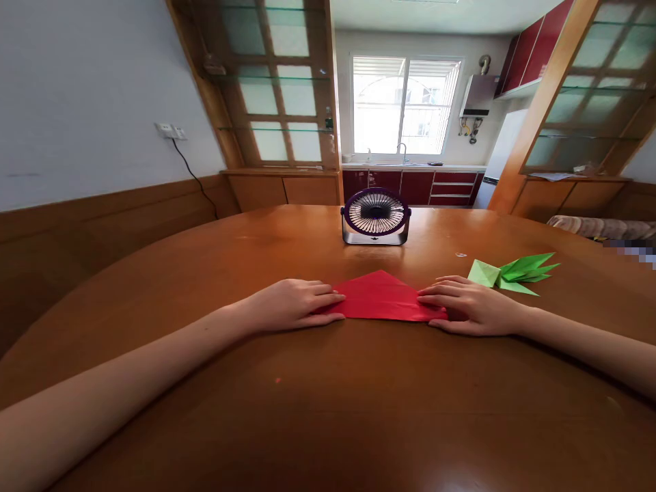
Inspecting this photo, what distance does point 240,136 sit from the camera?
76.75 inches

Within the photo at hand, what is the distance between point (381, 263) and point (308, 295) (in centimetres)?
21.7

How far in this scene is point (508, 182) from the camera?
5.136 feet

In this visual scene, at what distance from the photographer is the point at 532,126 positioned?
4.383 feet

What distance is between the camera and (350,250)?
1.689 feet

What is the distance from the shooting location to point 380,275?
39.5 centimetres

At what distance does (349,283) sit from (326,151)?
188.5 cm

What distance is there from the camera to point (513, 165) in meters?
1.530

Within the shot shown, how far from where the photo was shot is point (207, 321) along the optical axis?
26.3cm

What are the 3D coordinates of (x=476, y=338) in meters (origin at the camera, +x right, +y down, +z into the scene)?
(0.182, 0.153, 0.237)

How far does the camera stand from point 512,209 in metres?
1.506

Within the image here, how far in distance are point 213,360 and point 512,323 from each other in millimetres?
344

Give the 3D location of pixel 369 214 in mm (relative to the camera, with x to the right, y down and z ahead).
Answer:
(100, -100, 512)

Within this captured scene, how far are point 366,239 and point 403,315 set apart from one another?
307 millimetres

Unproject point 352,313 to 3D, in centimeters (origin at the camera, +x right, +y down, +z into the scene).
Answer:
(3.6, 12.8, 30.8)

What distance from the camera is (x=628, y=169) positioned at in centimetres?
134.5
